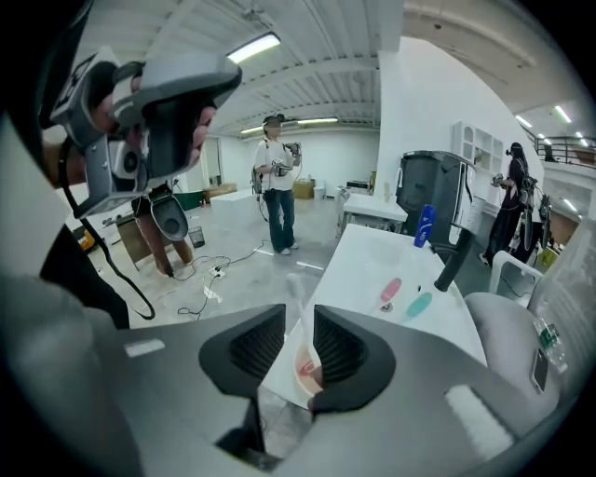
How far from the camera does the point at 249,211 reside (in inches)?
107.56

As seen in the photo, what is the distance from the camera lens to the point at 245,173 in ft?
19.60

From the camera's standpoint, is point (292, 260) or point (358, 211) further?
point (292, 260)

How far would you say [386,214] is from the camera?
3.014ft

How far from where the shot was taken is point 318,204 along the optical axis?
4.21 meters

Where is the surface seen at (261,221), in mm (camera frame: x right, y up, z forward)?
(-814, 322, 2912)

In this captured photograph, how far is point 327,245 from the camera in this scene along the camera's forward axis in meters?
2.04

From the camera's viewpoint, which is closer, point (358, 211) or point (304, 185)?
point (358, 211)

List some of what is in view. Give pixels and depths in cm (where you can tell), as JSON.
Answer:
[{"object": "white toothbrush", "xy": [296, 289]}, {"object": "glossy white bench", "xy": [372, 257], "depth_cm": 45.6}, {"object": "pink cup", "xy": [304, 370]}]

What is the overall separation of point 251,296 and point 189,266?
1052mm

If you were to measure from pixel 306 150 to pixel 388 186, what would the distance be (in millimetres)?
4815

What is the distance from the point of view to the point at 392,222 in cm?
97.7

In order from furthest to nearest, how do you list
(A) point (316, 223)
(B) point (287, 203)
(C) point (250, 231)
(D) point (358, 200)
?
(A) point (316, 223), (C) point (250, 231), (B) point (287, 203), (D) point (358, 200)

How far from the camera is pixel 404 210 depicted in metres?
1.23

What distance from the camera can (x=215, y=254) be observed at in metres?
1.80

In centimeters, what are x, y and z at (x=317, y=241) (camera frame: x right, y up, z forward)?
(26.9, -8.2, 213.1)

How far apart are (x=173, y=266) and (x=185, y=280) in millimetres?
449

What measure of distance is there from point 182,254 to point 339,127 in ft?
18.70
